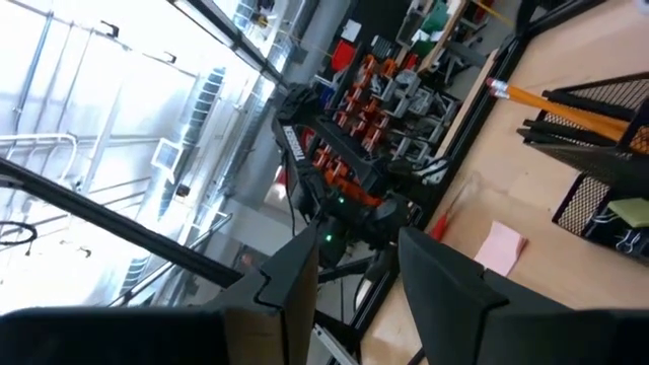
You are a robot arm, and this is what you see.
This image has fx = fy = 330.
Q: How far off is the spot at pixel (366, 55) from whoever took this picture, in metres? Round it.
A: Approx. 2.24 m.
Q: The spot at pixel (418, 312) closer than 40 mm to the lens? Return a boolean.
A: False
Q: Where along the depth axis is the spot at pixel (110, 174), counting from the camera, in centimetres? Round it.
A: Approx. 328 cm.
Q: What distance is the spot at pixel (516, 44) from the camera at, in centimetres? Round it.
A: Approx. 63 cm.
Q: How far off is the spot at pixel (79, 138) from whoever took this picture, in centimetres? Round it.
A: Approx. 277 cm.
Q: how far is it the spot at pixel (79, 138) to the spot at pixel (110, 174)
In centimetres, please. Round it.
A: Approx. 60 cm.
